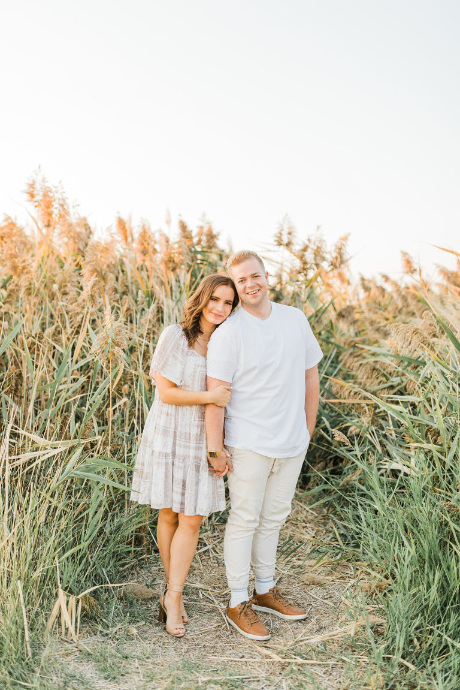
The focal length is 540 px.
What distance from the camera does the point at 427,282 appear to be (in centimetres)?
438

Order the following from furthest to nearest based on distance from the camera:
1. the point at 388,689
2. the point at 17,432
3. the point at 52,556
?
1. the point at 17,432
2. the point at 52,556
3. the point at 388,689

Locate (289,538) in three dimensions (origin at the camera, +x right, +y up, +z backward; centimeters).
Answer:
(40, -128, -356)

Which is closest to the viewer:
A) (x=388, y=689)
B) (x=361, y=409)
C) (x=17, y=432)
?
(x=388, y=689)

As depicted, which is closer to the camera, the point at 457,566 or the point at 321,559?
the point at 457,566

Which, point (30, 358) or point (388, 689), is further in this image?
point (30, 358)

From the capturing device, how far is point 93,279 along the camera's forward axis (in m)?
3.56

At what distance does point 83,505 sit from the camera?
3027 mm

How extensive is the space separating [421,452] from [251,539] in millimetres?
1045

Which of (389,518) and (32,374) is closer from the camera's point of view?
(389,518)

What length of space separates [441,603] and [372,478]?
32.0 inches

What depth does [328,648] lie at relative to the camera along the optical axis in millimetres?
2457

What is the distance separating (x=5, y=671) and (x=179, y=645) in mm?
795

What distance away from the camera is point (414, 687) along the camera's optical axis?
211 centimetres

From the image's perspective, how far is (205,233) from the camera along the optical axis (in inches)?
197

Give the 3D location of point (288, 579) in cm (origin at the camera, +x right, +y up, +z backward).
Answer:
(35, -142, -324)

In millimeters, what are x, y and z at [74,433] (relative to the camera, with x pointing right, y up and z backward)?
(-892, -509, -3074)

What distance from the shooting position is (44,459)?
9.65ft

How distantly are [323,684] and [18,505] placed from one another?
1.83 meters

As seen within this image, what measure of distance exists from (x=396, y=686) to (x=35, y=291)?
3.22 m

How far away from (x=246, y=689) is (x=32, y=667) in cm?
88

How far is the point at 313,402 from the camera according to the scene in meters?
2.94

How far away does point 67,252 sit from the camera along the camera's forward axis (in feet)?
15.7
